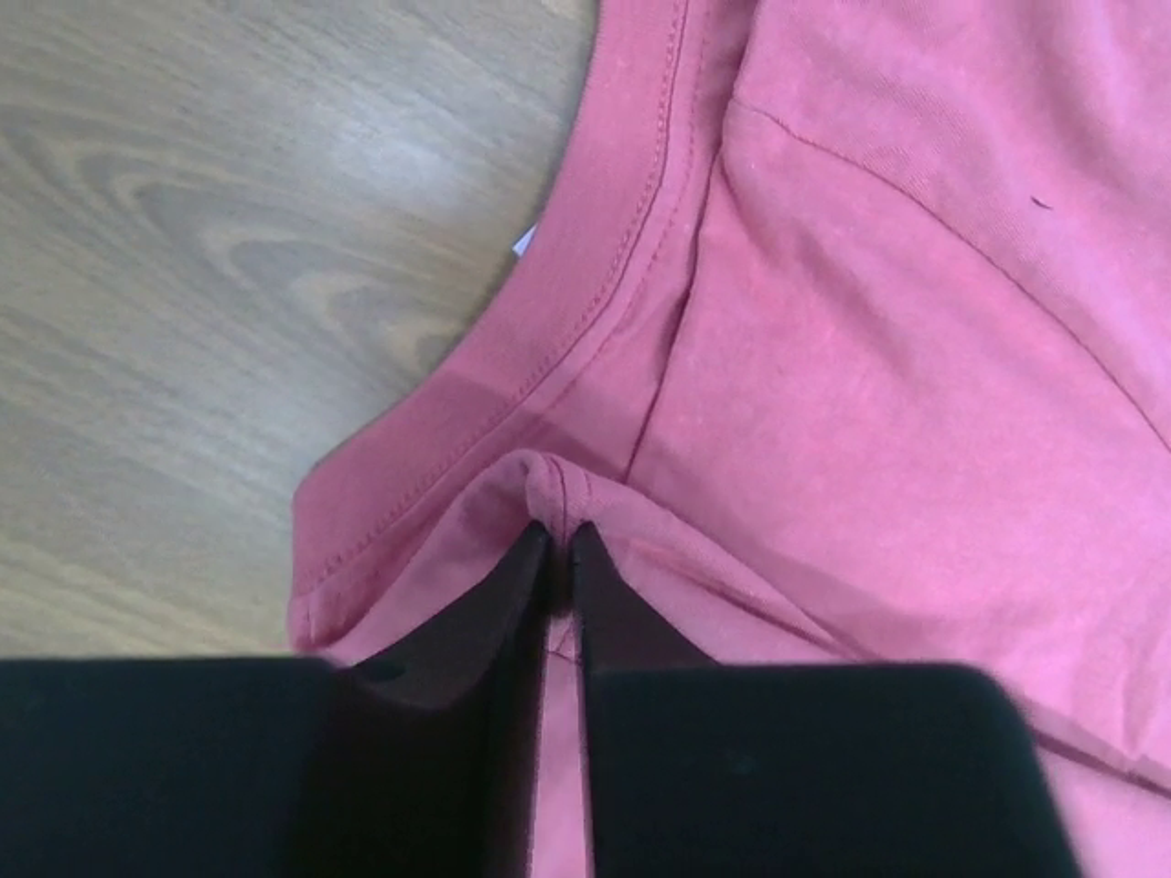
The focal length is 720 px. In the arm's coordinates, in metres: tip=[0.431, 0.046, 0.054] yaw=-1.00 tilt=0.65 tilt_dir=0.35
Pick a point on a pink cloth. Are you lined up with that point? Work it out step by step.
Pink cloth: pixel (824, 337)
Going straight down, the gripper lands at: (543, 488)
Error right in the picture ≈ 0.071 m
Error up in the picture ≈ 0.036 m
Picture right, in the arm's axes = (cos(yaw), sin(yaw)) = (cos(-1.00), sin(-1.00)) = (0.540, -0.841)
Picture up, in the arm's axes = (-sin(yaw), cos(yaw)) = (0.841, 0.540)
Move = error right × picture right + error up × picture up = 0.071 × (0.540, -0.841) + 0.036 × (0.841, 0.540) = (0.069, -0.040) m
Target = tip + move = (0.431, 0.046) + (0.069, -0.040) = (0.500, 0.006) m
Length of the move = √(0.069² + (-0.040)²) = 0.080 m
Lined up (within 0.02 m)? 0.080 ≥ 0.02, so no
